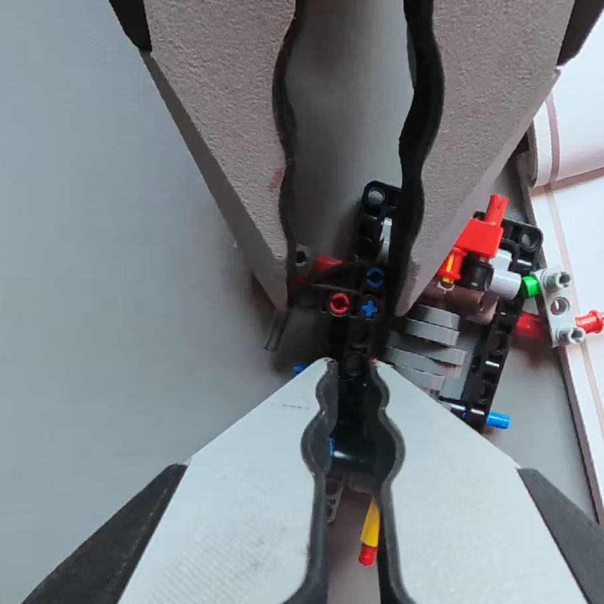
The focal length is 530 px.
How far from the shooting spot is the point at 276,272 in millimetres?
128

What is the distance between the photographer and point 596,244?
167 millimetres

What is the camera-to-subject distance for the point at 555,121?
157 mm

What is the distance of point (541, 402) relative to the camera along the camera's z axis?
17.0 cm

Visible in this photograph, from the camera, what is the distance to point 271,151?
0.110m

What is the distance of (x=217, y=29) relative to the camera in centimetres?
9.9

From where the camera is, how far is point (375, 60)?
0.176 m

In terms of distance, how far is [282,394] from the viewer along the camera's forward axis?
11.7 cm

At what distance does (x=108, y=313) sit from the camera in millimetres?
176
